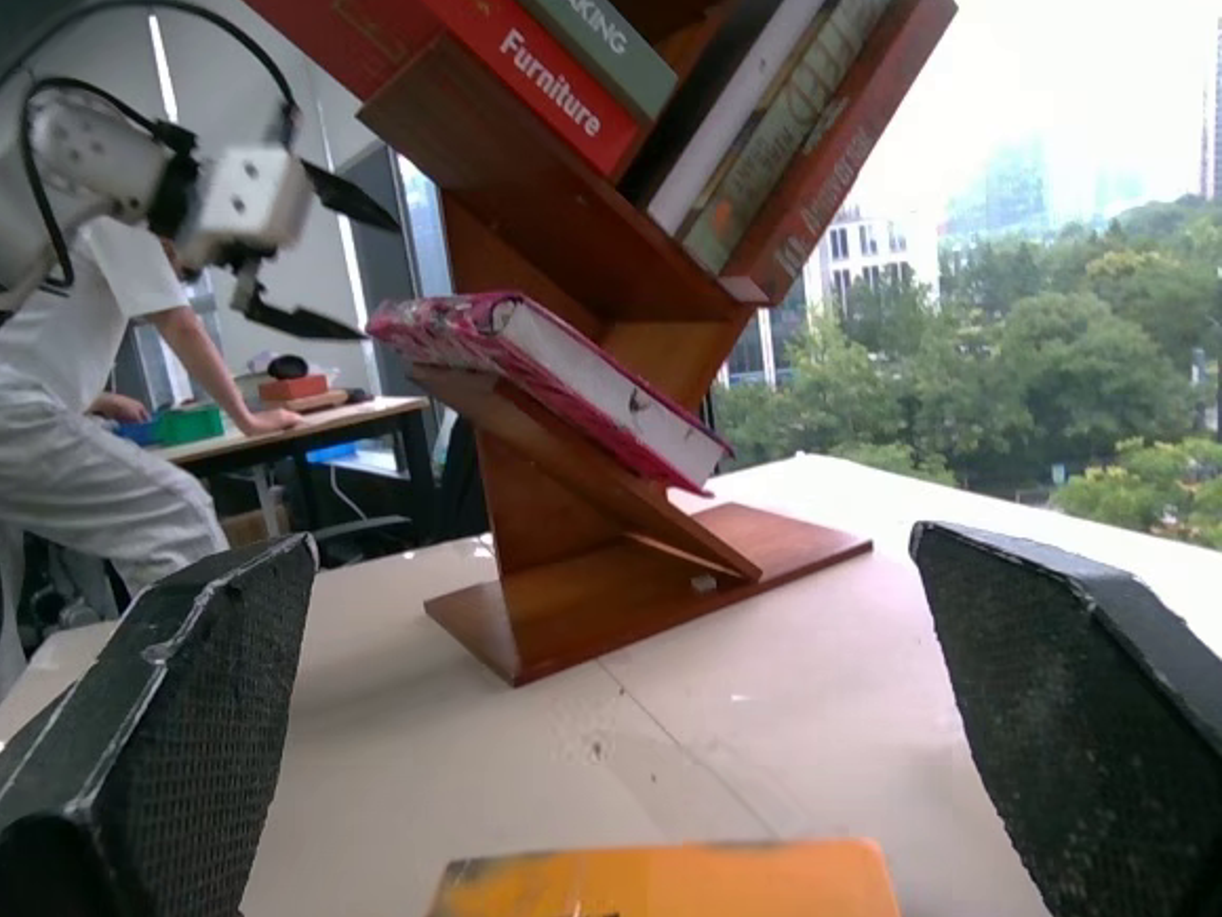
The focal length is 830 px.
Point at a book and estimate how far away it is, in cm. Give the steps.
Pixel: (812, 903)
Opposite edges: (432, 903), (896, 903)
Size in pixels = 896 - 432 = 464 px
Real size: about 13.8 cm
Depth = focal length * real size / size in pixels = 830 * 13.8 / 464 = 24.7 cm
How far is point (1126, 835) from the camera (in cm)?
6.5
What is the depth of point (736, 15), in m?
0.48
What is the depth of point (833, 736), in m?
0.35
